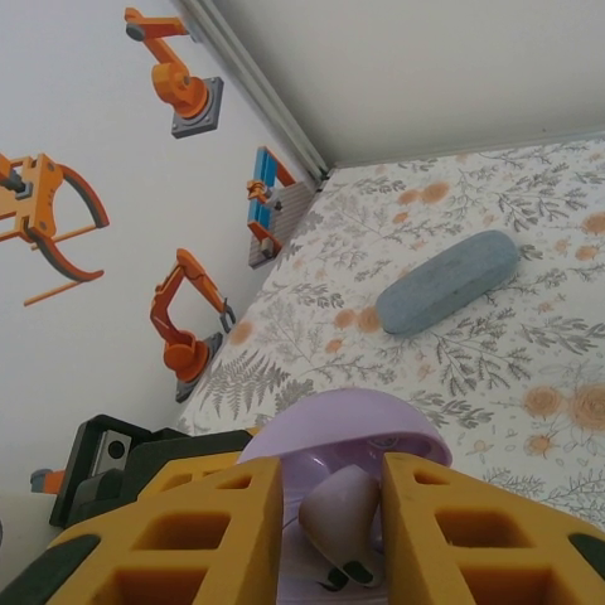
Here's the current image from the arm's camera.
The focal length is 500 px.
(1) Looking through the gripper camera, what's the vertical distance between the gripper's aim line and the pale earbud located at 340,519?
Solution: Down by 0.4 cm
